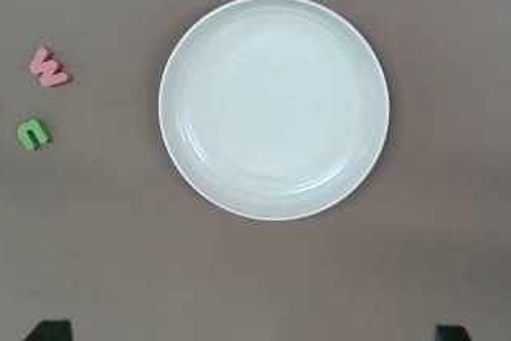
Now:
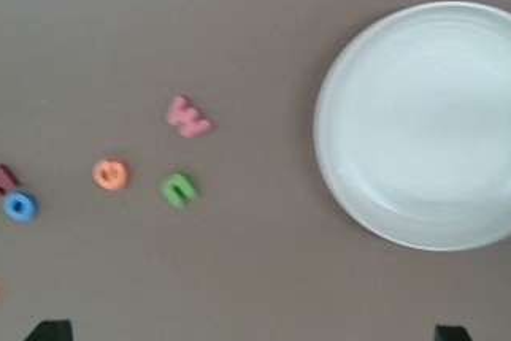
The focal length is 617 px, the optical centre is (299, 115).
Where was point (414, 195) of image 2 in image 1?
[244, 167]
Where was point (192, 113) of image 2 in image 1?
[53, 65]
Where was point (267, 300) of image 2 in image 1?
[103, 248]
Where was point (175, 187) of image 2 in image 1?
[30, 132]
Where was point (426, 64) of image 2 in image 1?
[265, 50]
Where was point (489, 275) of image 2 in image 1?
[305, 249]
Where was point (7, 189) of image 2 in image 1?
out of view
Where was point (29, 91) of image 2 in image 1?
out of view
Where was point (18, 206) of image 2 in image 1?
out of view
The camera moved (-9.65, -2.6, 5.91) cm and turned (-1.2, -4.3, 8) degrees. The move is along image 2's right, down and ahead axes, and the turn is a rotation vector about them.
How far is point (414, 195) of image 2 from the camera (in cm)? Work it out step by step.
Same point in image 1: (244, 167)
Lens distortion: small
Corrected for the turn = (244, 167) rotated by (1.2, 4.3, -8) degrees = (297, 158)
Disparity in x = 297 - 414 = -117 px
Pixels from centre = 297 - 299 = -2 px
Depth = (focal length * move right - pixels from centre * move ahead) / disparity = (617 * (-9.65) - (-2) * 5.91) / (-117) = (-5954.05 - (-11.82)) / (-117) = -5942.23 / (-117) = 50.8 cm
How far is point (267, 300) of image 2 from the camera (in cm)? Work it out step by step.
Same point in image 1: (103, 248)
Lens distortion: small
Corrected for the turn = (103, 248) rotated by (1.2, 4.3, -8) degrees = (172, 254)
Disparity in x = 172 - 267 = -95 px
Pixels from centre = 172 - 299 = -127 px
Depth = (focal length * move right - pixels from centre * move ahead) / disparity = (617 * (-9.65) - (-127) * 5.91) / (-95) = (-5954.05 - (-750.57)) / (-95) = -5203.48 / (-95) = 54.8 cm
